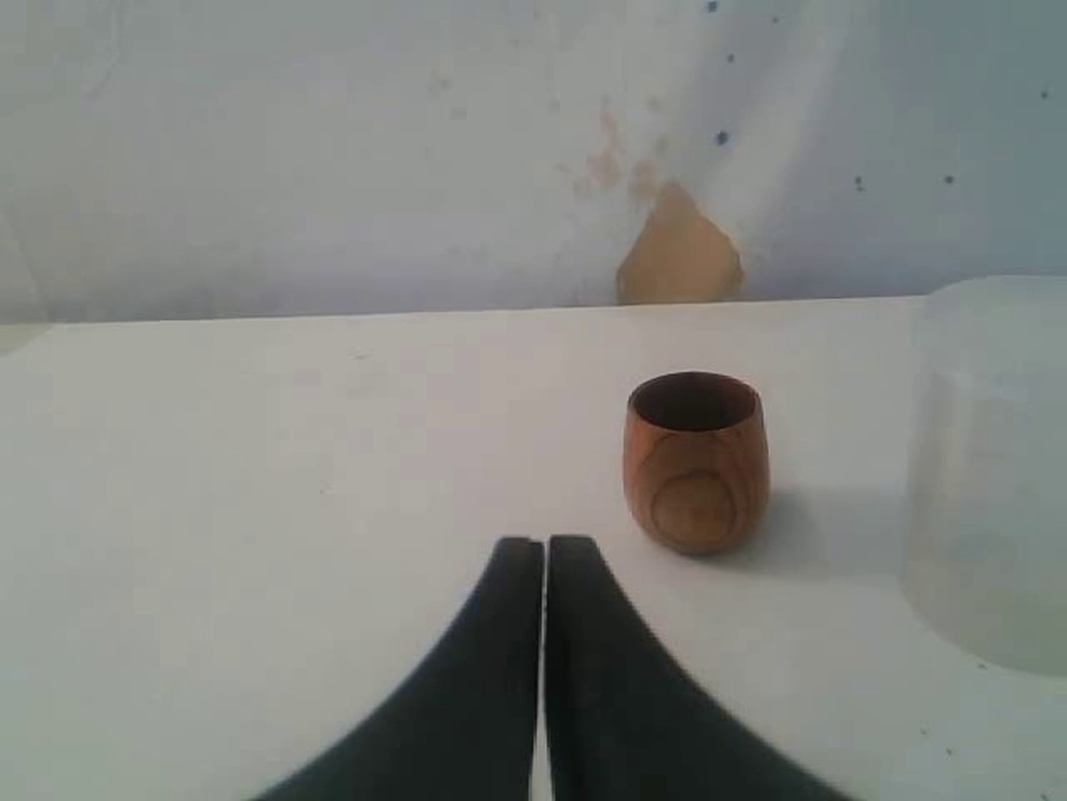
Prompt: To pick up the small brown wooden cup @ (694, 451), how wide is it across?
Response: 2.8 in.

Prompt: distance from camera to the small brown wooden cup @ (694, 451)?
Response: 15.2 in.

